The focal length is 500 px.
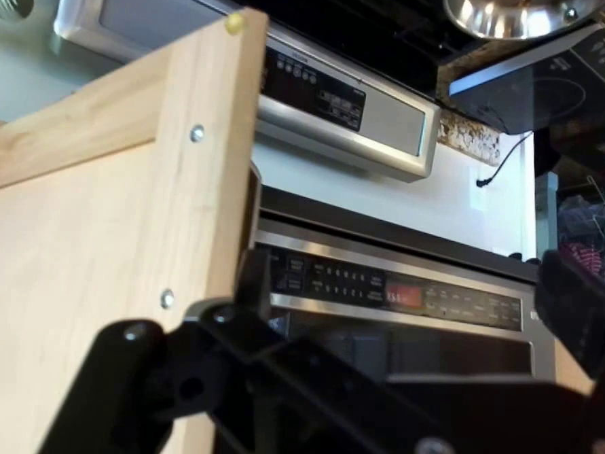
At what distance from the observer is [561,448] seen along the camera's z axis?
7.9cm

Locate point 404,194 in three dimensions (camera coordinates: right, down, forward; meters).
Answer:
(0.253, -0.082, 1.231)

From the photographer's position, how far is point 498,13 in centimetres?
86.8

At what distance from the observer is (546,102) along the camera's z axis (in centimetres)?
119.5

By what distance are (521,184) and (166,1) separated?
1193 millimetres

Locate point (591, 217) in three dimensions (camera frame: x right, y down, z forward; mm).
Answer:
(2656, -90, 4531)

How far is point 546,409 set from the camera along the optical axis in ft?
0.289

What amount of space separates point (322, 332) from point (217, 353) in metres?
0.437

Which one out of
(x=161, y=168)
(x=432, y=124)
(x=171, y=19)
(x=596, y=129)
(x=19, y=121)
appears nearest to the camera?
(x=161, y=168)

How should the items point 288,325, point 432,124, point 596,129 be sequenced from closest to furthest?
point 288,325 → point 432,124 → point 596,129

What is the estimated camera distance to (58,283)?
280mm

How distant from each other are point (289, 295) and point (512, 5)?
69.4 cm

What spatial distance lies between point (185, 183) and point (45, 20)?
76.2cm

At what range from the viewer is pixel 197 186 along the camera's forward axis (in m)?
0.203

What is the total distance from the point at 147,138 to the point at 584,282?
0.196 meters

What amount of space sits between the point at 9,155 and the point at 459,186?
1.176 m

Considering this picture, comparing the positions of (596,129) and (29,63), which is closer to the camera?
(29,63)

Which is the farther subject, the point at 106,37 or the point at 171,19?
the point at 171,19

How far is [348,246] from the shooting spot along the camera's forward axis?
577 millimetres

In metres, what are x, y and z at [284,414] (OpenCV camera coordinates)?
(-0.003, 0.037, 0.099)

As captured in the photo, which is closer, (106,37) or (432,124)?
(106,37)

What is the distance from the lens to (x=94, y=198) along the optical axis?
270 millimetres

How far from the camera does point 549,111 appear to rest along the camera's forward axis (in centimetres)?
123.2
